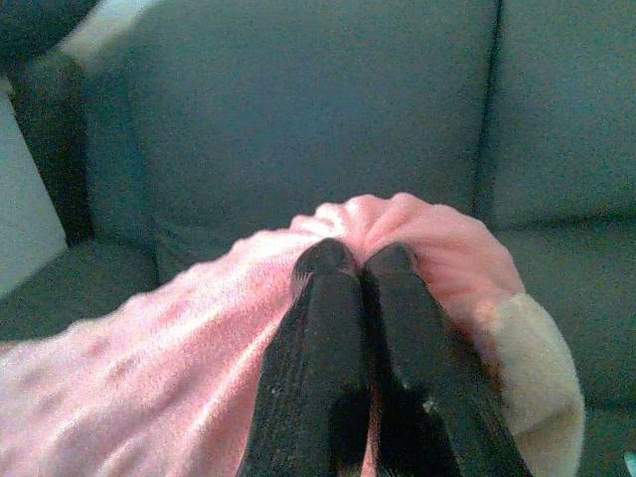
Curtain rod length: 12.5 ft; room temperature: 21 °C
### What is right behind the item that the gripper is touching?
A dark grey-green couch

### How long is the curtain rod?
12.5 ft

### please estimate depth for the fabric located at x=159, y=339
Measure in centimetres. A rough figure will do. Reply in plain English.
Roughly 11 centimeters from the viewpoint.

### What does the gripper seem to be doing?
It seems to be grasping or lifting a piece of soft cloth.

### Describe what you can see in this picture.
Two dark gripper fingers reach in from the bottom of the frame and press against a soft pink cloth with a paler, cream-coloured part on the right. Behind it is a dark grey-green couch with large cushions. The picture is a bit grainy, and a pale surface shows at the left edge.

### Find the real distance, not the image one, between the fabric located at x=159, y=339 and the spot at x=161, y=41. Measure in centimetres. A rough figure will do. Reply in plain English.
About 52 centimeters apart.

